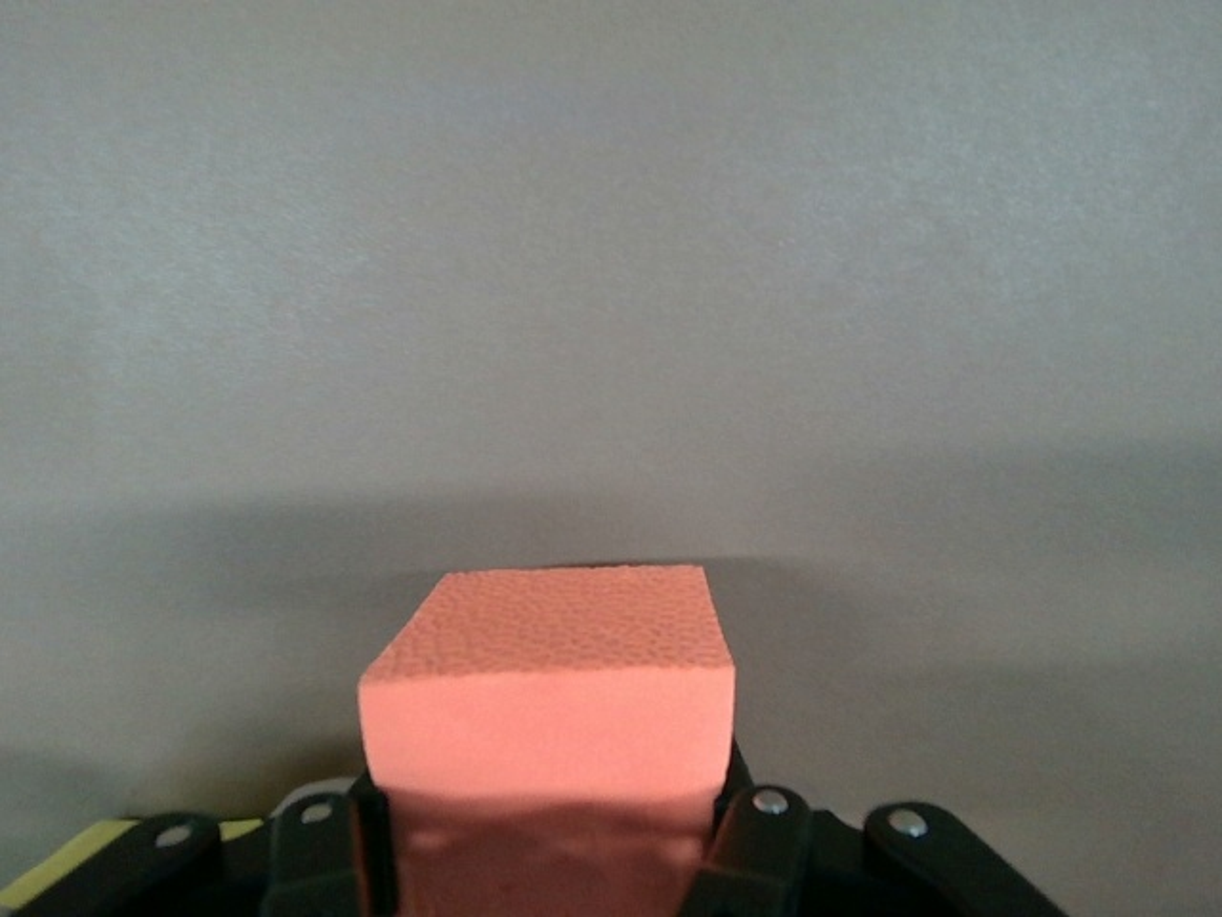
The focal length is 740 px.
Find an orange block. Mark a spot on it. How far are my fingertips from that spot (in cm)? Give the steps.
Where the fingertips would meet: at (566, 730), depth ~ 16.4 cm
Orange block: at (548, 707), depth ~ 12.0 cm
Forward = object depth - fingertip depth = 12.0 - 16.4 = -4.4 cm
Right of the fingertips ~ 0.0 cm
Down from the fingertips ~ -2.0 cm
Total distance = sqrt(forward**2 + right**2 + down**2) = sqrt((-4.4)**2 + 0.0**2 + (-2.0)**2) = 4.8 cm
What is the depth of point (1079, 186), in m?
0.18
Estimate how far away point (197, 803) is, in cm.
22.5
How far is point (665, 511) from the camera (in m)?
0.20
